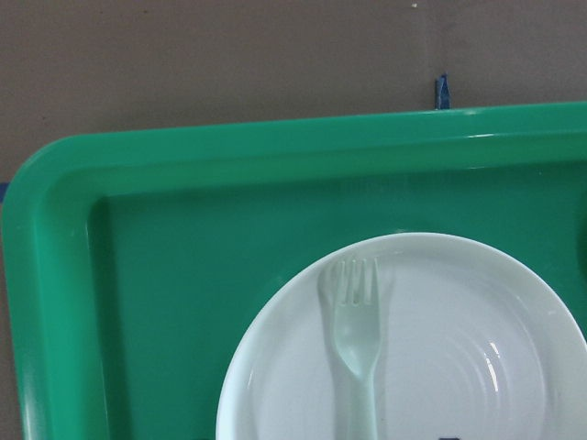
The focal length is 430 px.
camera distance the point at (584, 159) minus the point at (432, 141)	3.3 cm
